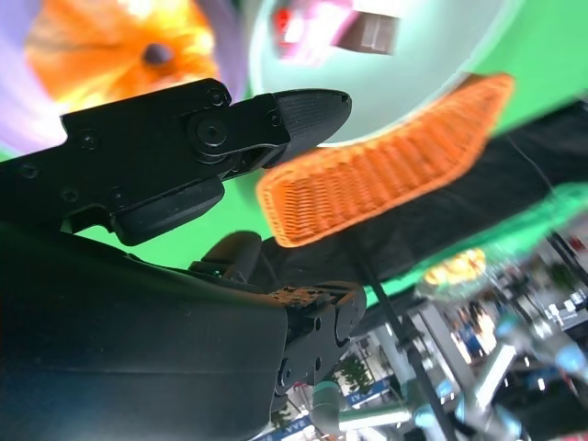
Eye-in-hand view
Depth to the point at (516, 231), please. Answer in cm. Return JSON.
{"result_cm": 100.1}

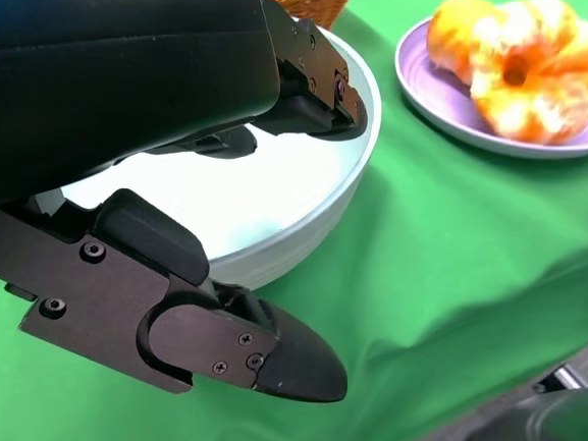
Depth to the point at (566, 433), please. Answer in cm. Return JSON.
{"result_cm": 31.2}

